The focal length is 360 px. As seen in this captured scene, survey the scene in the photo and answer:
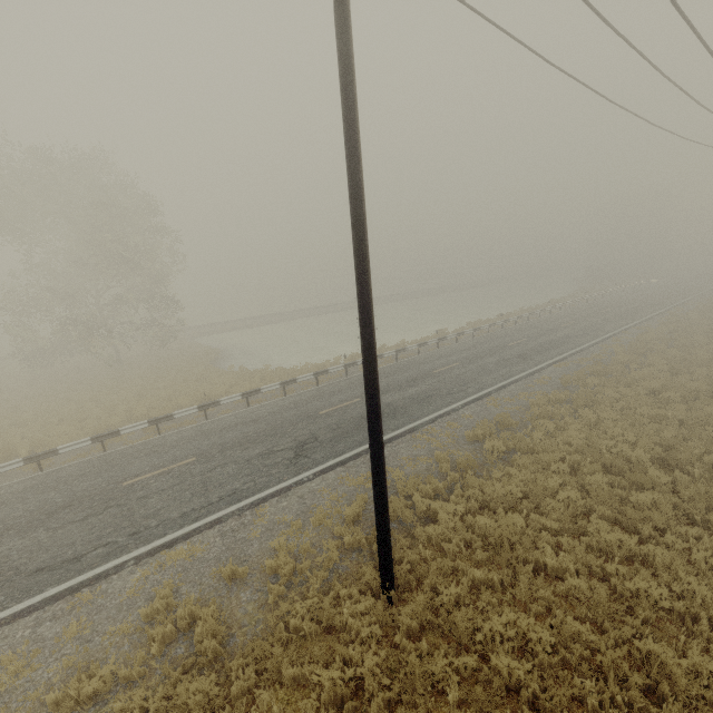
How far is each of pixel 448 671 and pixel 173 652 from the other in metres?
4.83

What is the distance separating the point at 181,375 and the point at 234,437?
40.2 feet

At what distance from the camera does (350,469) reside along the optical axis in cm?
1161

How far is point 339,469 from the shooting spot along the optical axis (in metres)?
11.6

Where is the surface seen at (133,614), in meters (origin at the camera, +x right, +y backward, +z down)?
(-4.54, -7.24, 5.24)

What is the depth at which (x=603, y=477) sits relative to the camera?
9.99 m

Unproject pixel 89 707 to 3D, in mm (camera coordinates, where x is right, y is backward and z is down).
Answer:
(-4263, -5695, 5615)

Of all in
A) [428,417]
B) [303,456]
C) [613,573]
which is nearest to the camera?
[613,573]

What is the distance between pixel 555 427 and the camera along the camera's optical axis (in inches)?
516

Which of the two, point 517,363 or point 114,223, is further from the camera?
point 114,223

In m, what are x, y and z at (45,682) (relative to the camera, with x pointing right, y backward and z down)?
(-5.33, -6.10, 5.57)

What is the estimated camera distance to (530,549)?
25.3 feet

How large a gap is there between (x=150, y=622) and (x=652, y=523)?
35.8 feet

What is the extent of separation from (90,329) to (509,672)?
28.6 meters

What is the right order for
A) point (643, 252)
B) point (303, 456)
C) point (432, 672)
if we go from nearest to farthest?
point (432, 672), point (303, 456), point (643, 252)

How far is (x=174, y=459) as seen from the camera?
506 inches

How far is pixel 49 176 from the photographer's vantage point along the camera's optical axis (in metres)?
24.7

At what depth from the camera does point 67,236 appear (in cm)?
2923

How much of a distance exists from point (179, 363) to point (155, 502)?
19.8 metres

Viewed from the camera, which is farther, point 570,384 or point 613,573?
point 570,384

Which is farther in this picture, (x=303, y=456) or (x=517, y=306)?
(x=517, y=306)
